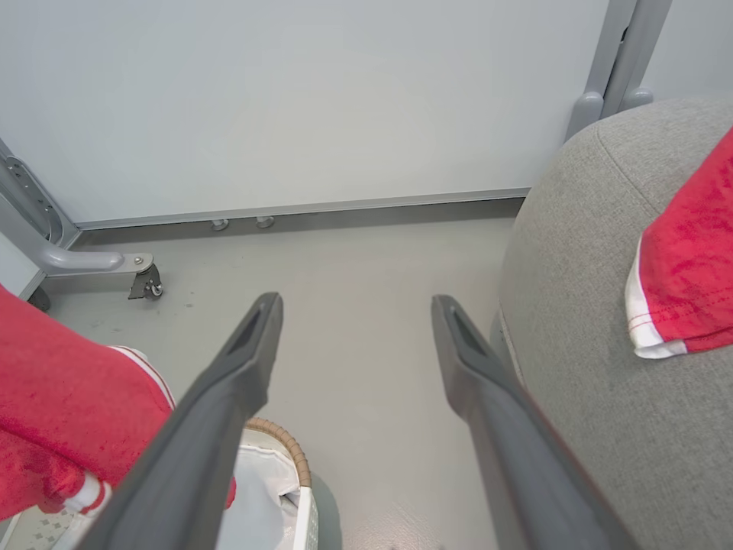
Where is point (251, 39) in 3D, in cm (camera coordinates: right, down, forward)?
(-15.7, -32.3, 49.5)

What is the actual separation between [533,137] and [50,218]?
35.67 inches

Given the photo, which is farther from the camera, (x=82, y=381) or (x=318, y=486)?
(x=318, y=486)

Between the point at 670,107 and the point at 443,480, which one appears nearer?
the point at 670,107

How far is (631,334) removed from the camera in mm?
209

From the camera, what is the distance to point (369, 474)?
45.2 centimetres

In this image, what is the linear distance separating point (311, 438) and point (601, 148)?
0.447 m

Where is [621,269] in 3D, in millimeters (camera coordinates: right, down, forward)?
(163, -4, 246)

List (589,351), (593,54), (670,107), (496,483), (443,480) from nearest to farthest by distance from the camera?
(496,483) → (589,351) → (670,107) → (443,480) → (593,54)

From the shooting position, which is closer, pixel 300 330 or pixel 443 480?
pixel 443 480

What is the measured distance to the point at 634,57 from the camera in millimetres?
516

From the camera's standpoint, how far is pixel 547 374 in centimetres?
31.9

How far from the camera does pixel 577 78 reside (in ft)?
1.763

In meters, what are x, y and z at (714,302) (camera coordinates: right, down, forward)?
(0.171, 0.013, 0.189)

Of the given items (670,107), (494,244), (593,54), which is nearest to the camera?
(670,107)

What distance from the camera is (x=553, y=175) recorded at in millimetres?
340

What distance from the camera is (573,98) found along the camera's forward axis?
21.96 inches

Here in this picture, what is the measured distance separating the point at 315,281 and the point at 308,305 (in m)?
0.055

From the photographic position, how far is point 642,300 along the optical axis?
0.211m

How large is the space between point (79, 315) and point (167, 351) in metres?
0.233

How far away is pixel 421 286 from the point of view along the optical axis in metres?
0.644

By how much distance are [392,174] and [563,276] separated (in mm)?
413

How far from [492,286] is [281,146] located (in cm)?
41.8
